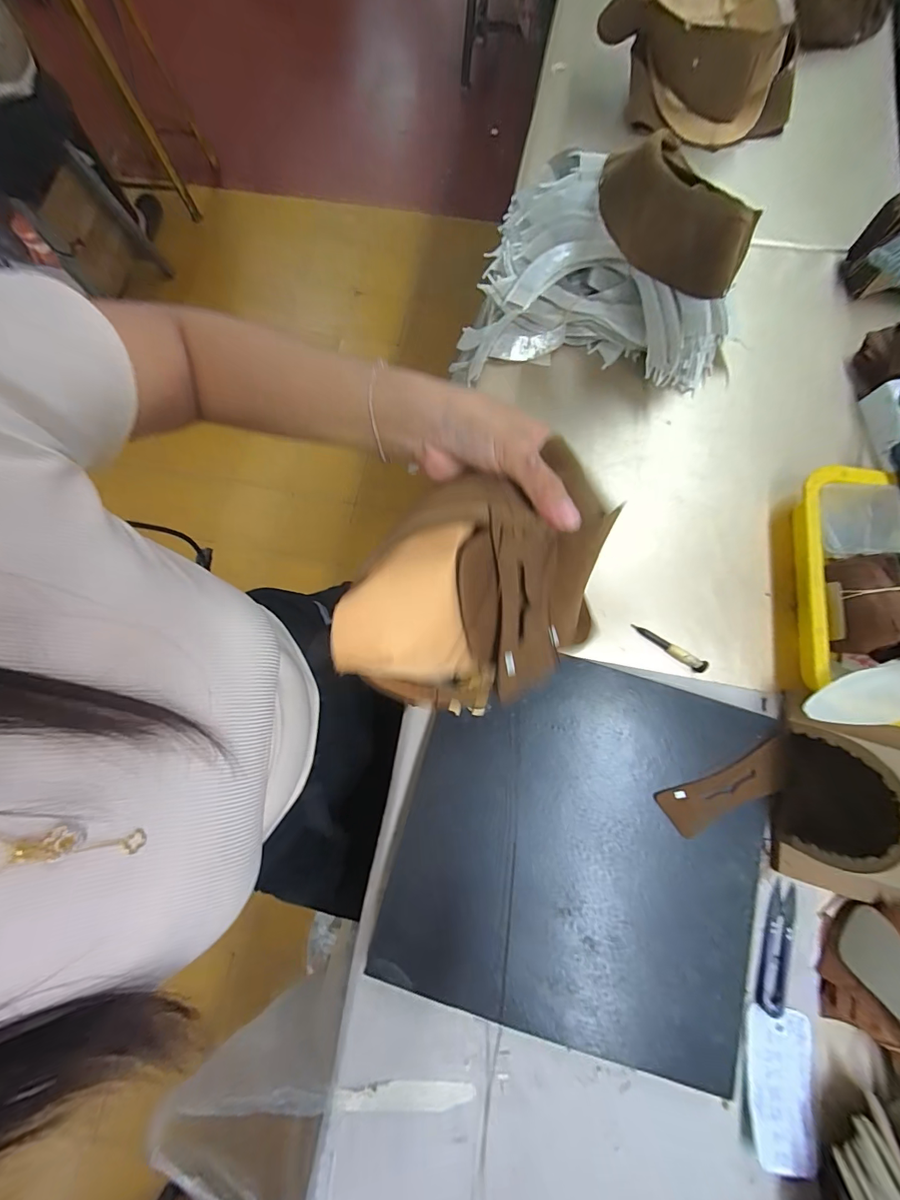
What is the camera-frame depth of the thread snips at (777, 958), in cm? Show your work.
Edges: (784, 884), (767, 1014)
Real size across the line of sight: about 11.4 cm
Apparent size = sqrt((784 - 767)^2 + (1014 - 884)^2) = 131 px
Focal length: about 420 px
Distance = focal length * real size / apparent size = 420 * 11.4 / 131 = 36.5 cm
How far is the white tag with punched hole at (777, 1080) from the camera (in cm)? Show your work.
Edges: (784, 1008), (792, 1179)
Real size across the line of sight: about 14.0 cm
Apparent size = sqrt((792 - 784)^2 + (1179 - 1008)^2) = 171 px
Distance = focal length * real size / apparent size = 420 * 14.0 / 171 = 34.4 cm
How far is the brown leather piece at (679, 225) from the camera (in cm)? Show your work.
Edges: (604, 160), (737, 272)
Real size across the line of sight: about 16.9 cm
Apparent size = sqrt((737 - 604)^2 + (272 - 160)^2) = 174 px
Distance = focal length * real size / apparent size = 420 * 16.9 / 174 = 40.8 cm
